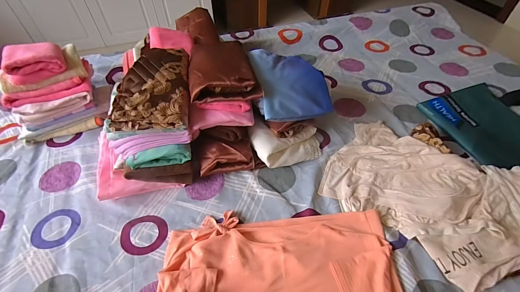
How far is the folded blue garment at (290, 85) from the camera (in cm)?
66.2
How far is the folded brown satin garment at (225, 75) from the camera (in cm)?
61.4
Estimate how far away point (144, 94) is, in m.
0.56
